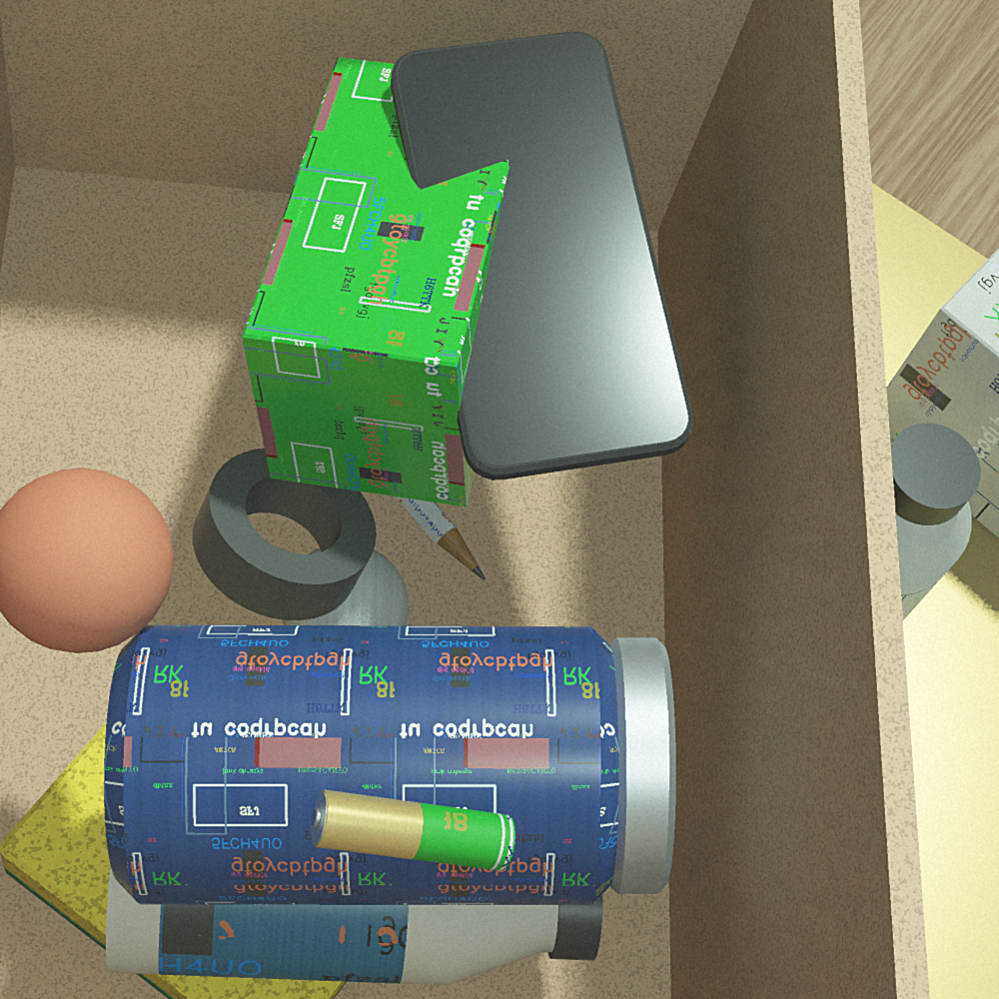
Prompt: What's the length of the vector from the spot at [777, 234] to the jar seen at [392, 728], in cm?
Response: 19.7 cm

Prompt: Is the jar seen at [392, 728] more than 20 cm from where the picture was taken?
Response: Yes

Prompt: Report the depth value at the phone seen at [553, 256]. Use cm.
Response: 62.5 cm

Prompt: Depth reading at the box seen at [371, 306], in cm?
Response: 60.3 cm

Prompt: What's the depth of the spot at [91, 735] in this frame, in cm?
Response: 67.8 cm

